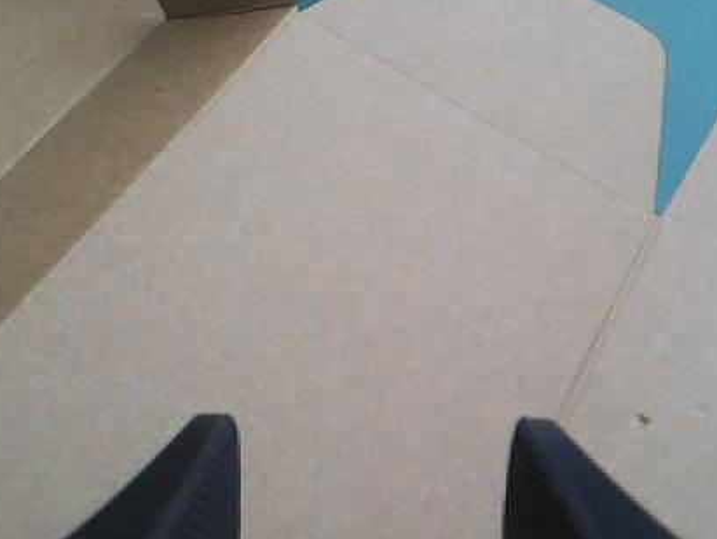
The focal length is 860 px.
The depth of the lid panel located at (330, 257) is 35.3 centimeters.
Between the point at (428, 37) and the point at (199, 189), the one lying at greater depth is the point at (428, 37).
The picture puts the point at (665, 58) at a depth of 41.6 centimeters.
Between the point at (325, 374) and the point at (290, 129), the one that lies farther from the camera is the point at (290, 129).
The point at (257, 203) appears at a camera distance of 36.6 centimeters.
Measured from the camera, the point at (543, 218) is 36.4 centimeters away.
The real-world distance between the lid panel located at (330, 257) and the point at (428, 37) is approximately 14.2 centimeters.
